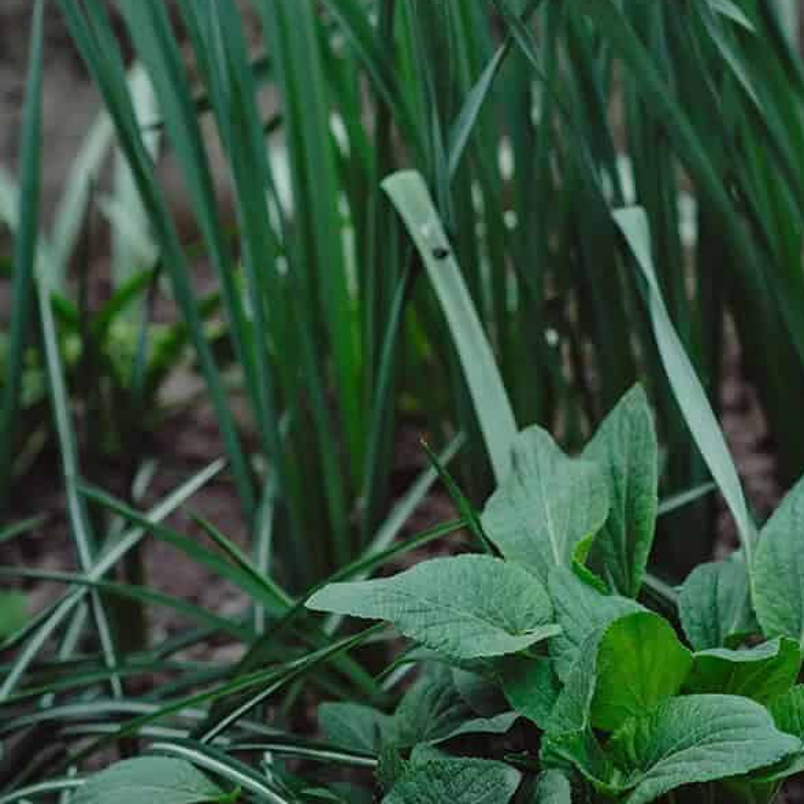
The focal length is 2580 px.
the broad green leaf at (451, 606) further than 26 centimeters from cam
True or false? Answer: True.
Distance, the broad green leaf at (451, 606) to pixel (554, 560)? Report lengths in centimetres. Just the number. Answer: 3.9
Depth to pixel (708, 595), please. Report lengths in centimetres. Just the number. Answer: 67.6
